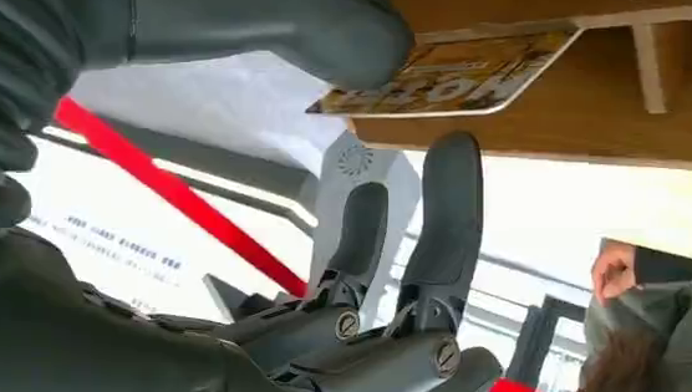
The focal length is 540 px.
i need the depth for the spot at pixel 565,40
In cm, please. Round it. 10 cm
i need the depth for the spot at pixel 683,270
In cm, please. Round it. 61 cm
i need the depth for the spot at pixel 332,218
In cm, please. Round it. 123 cm
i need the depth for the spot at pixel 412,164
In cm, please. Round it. 121 cm
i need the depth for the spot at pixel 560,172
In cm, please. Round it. 43 cm
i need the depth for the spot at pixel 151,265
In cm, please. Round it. 327 cm
